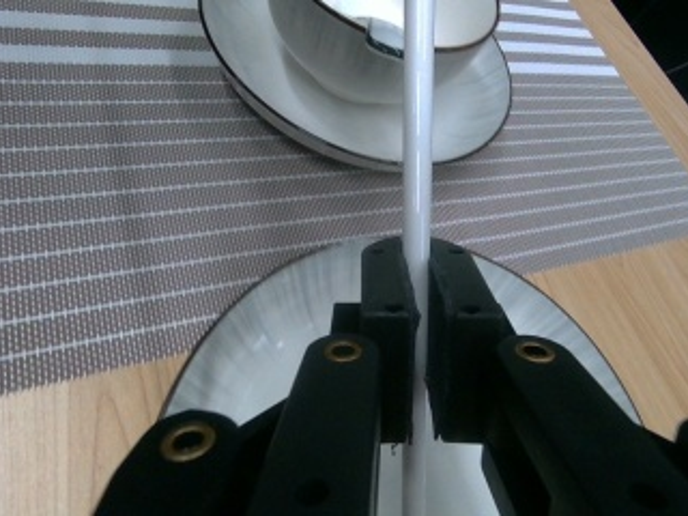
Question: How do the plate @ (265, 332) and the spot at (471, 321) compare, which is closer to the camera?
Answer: the spot at (471, 321)

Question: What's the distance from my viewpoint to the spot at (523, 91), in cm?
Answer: 33.0 centimetres

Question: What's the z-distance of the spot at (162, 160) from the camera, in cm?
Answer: 21.7 centimetres

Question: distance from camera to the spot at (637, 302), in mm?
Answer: 267 millimetres

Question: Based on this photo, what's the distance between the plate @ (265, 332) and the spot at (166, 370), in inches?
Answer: 1.7 inches

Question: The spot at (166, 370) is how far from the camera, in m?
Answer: 0.177 metres

